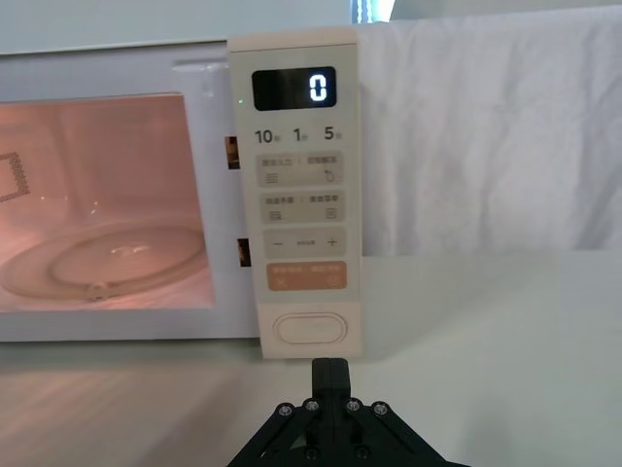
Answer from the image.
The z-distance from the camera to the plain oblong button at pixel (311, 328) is 0.300 m.
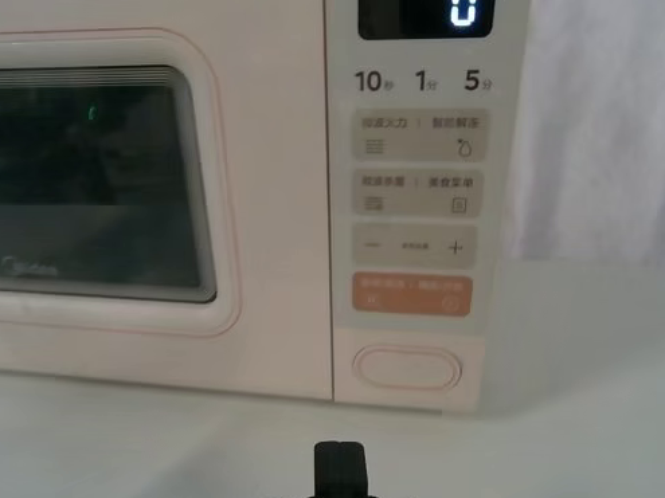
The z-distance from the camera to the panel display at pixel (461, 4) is 0.210 m.
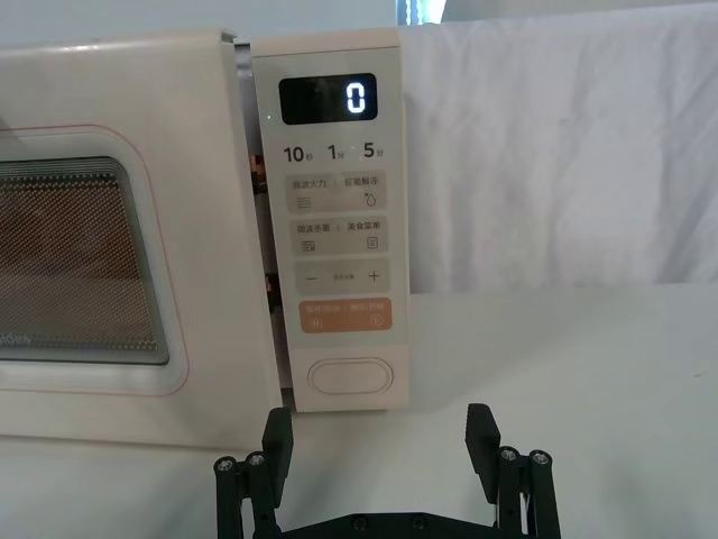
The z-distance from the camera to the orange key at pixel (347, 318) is 0.285 m.
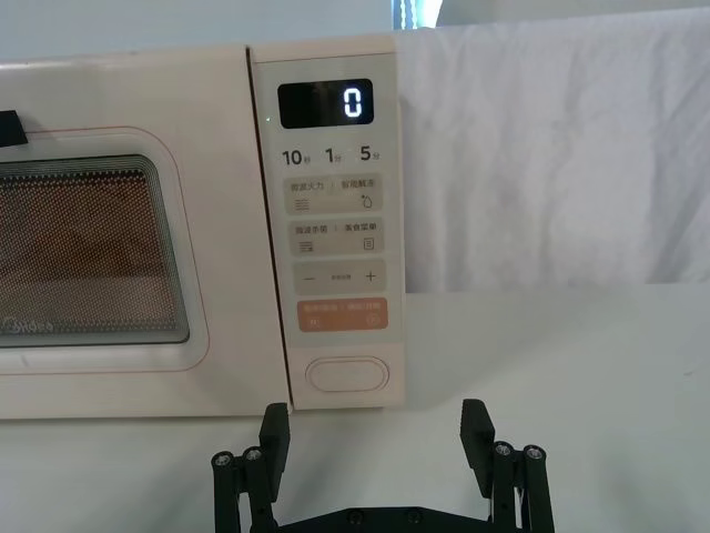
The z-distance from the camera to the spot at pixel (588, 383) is 0.347 m.
